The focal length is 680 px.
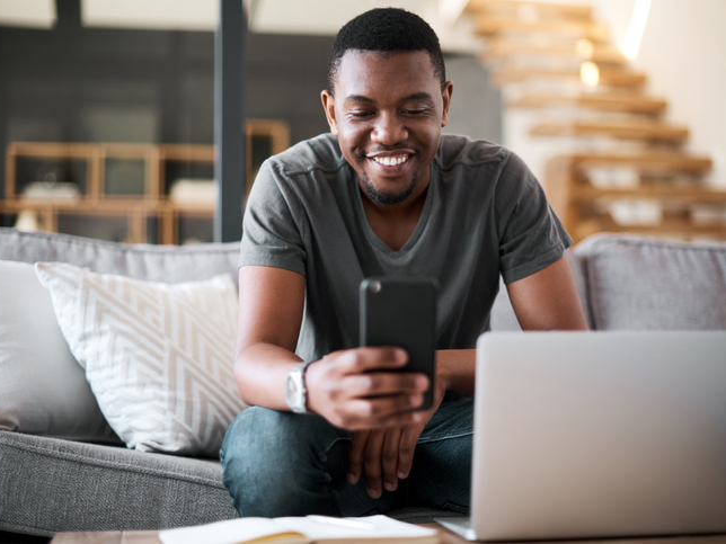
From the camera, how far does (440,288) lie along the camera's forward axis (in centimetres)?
122

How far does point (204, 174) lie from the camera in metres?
4.61

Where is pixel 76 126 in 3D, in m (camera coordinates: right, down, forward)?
(-1.84, -0.93, 4.41)

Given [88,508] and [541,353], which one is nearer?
[541,353]

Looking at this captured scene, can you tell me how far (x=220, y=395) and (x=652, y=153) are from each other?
9.83ft

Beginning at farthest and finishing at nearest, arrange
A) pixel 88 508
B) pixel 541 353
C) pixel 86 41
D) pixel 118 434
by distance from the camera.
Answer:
pixel 86 41 > pixel 118 434 > pixel 88 508 > pixel 541 353

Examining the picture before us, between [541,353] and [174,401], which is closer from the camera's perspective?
[541,353]

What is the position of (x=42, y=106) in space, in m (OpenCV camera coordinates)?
(-2.03, -1.05, 4.36)

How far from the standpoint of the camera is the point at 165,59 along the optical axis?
445cm

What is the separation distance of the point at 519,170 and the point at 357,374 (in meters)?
0.70

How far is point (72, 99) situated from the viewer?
4.36m

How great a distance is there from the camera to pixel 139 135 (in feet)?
14.8

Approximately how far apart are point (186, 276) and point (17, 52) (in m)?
3.48

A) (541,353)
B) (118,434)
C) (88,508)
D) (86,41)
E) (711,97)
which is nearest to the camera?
(541,353)

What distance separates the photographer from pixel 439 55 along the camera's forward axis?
45.8 inches

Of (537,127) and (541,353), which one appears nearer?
(541,353)

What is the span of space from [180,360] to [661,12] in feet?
10.9

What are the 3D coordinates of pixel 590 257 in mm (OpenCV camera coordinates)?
(603, -39, 1805)

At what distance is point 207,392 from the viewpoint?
1322 millimetres

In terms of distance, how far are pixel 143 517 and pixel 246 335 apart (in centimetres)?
34

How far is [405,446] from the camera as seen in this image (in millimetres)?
971

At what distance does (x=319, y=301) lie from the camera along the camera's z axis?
1207mm

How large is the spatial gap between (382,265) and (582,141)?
9.45ft
